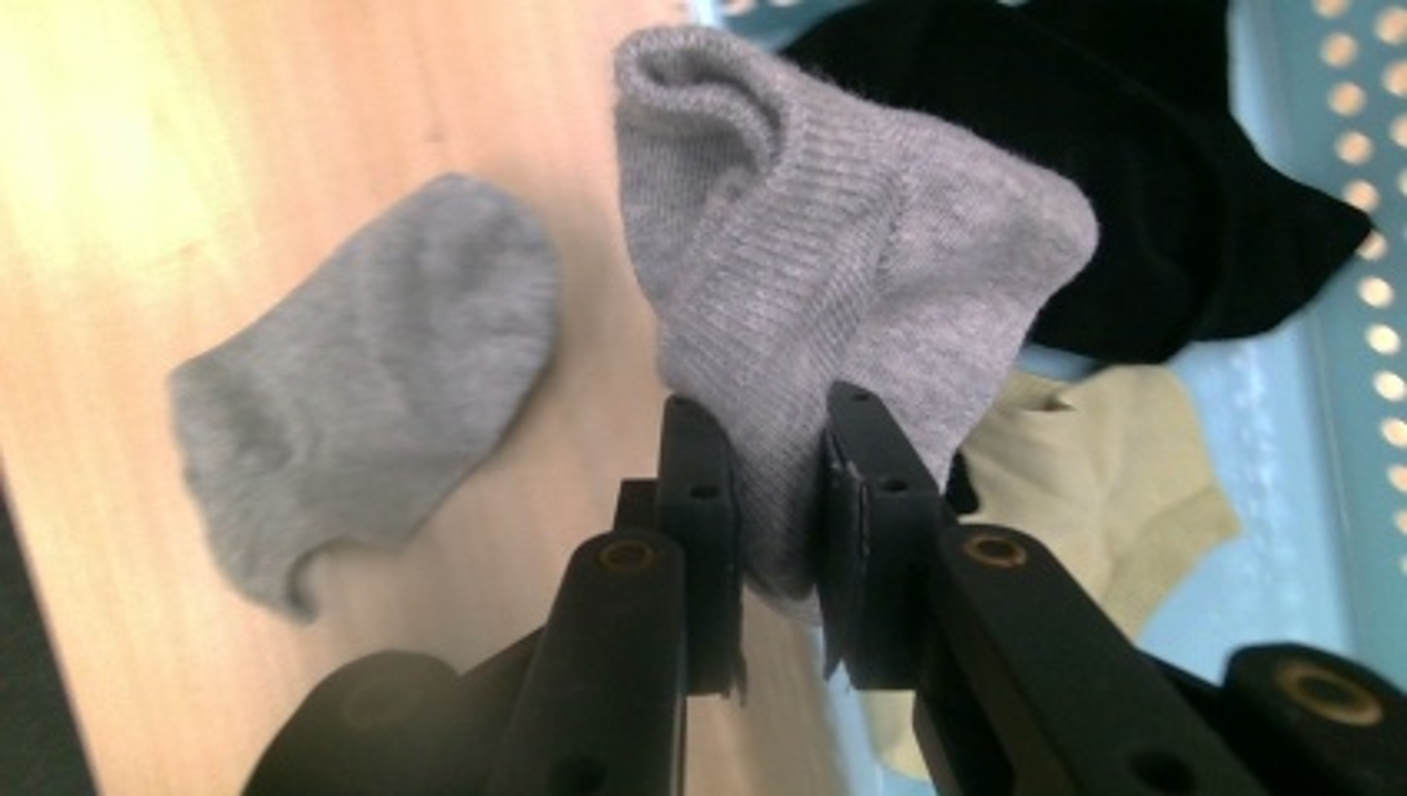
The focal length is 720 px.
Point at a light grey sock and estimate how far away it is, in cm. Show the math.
Position in the image: (343, 409)
Endpoints: (207, 525), (545, 236)
Apparent span = sqrt((545 - 207)^2 + (525 - 236)^2) = 445 px
Real span: about 13.2 cm
Distance from the camera = focal length * real span / apparent span = 720 * 13.2 / 445 = 21.4 cm
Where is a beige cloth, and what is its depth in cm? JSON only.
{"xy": [1093, 472], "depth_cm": 22.9}
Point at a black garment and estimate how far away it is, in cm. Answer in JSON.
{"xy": [1083, 81], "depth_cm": 20.9}
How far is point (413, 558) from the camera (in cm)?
22.8
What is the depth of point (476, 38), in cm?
21.9
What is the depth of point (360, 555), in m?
0.227
